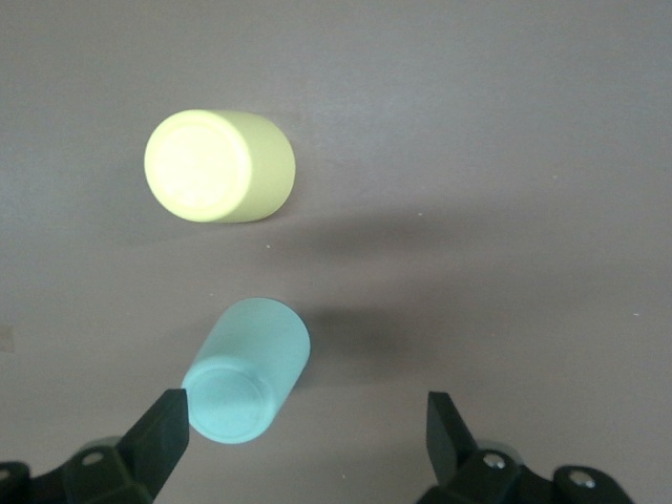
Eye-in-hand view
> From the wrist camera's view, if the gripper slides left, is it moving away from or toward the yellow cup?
toward
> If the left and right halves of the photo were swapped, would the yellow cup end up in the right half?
yes
